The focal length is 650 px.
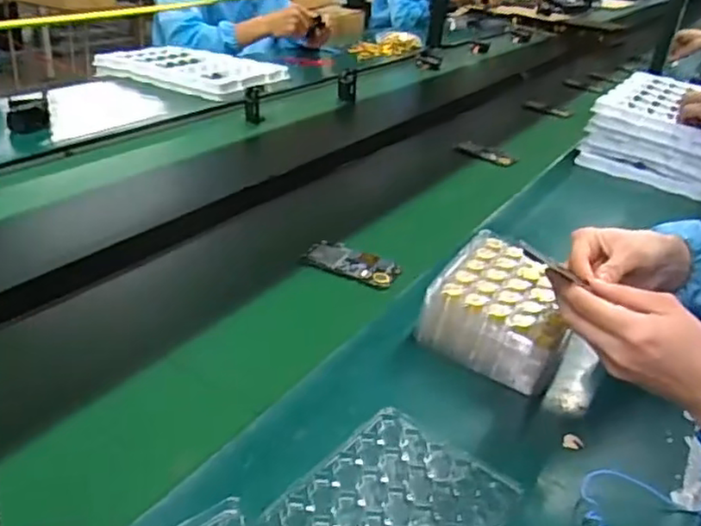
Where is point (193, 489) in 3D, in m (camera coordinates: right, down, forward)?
(-0.119, 0.172, 0.497)

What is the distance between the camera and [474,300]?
66.4cm

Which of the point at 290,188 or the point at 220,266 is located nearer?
the point at 220,266

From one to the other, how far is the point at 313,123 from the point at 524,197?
584 mm

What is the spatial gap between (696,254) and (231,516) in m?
0.561

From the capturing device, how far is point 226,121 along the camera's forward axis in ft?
4.274

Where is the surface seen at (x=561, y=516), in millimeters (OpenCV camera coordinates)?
(171, 205, 528)

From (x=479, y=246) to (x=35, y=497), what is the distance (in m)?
0.514

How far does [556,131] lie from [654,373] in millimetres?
1078

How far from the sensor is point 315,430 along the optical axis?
1.870 feet

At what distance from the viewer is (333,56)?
2238 millimetres

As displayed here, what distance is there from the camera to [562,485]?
557 mm

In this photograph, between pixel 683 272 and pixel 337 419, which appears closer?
pixel 337 419

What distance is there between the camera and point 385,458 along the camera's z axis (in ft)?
1.810

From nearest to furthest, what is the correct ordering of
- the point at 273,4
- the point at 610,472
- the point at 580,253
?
the point at 610,472
the point at 580,253
the point at 273,4

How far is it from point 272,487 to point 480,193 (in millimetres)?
772

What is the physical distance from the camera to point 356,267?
845mm

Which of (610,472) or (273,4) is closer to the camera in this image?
(610,472)

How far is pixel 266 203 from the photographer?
101.5 centimetres

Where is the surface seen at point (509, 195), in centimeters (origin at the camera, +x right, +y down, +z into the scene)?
(27.8, -11.8, 114.3)

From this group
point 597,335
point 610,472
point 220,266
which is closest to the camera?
point 597,335

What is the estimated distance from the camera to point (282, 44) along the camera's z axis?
2144 millimetres

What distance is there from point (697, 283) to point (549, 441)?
9.87 inches
